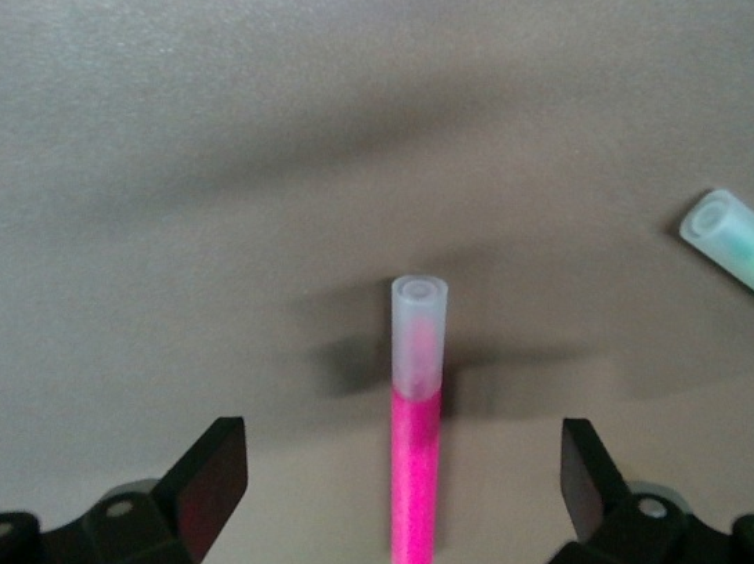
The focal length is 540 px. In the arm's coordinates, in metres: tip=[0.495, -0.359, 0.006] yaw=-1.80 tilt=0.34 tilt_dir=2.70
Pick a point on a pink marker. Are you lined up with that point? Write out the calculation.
Pink marker: pixel (419, 295)
Going straight down, the gripper lands at: (405, 437)
Gap right in the image ~ 0.006 m
Gap up in the image ~ 0.052 m
Image right, in the arm's axes = (cos(yaw), sin(yaw)) = (cos(-1.80), sin(-1.80)) = (-0.227, -0.974)
Image up, in the arm's axes = (-sin(yaw), cos(yaw)) = (0.974, -0.227)
Move = gap right * image right + gap up * image up = 0.006 * (-0.227, -0.974) + 0.052 * (0.974, -0.227) = (0.049, -0.018) m
New position = tip + move = (0.495, -0.359) + (0.049, -0.018) = (0.544, -0.377) m
Distance to move = sqrt(0.049**2 + (-0.018)**2) = 0.052 m
Lined up (within 0.02 m)? 0.052 >= 0.02, so no
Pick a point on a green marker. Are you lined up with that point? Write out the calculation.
Green marker: pixel (720, 226)
Going straight down, the gripper lands at: (405, 437)
Gap right in the image ~ 0.083 m
Gap up in the image ~ 0.073 m
Image right, in the arm's axes = (cos(yaw), sin(yaw)) = (cos(-1.80), sin(-1.80)) = (-0.227, -0.974)
Image up, in the arm's axes = (-sin(yaw), cos(yaw)) = (0.974, -0.227)
Move = gap right * image right + gap up * image up = 0.083 * (-0.227, -0.974) + 0.073 * (0.974, -0.227) = (0.052, -0.097) m
New position = tip + move = (0.495, -0.359) + (0.052, -0.097) = (0.547, -0.456) m
Distance to move = sqrt(0.052**2 + (-0.097)**2) = 0.110 m
Lined up (within 0.02 m)? 0.110 >= 0.02, so no
